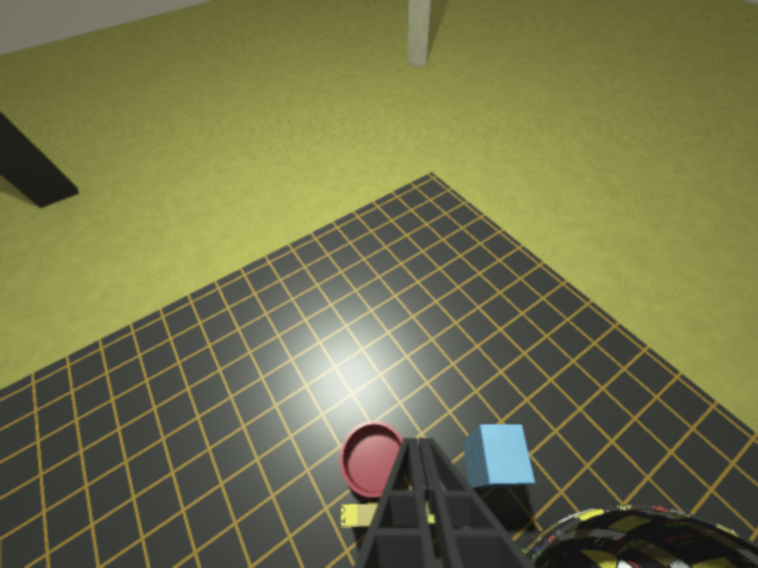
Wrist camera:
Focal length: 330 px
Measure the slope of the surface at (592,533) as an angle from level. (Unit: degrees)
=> approx. 59 degrees
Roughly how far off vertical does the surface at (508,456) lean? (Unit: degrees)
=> approx. 90 degrees
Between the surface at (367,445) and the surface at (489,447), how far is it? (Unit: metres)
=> approx. 0.137m
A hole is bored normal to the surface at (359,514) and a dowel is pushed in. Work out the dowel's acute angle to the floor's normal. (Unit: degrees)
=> approx. 1 degree
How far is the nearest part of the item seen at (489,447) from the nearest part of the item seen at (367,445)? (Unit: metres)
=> approx. 0.061m
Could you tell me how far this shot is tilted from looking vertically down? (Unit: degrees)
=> approx. 34 degrees
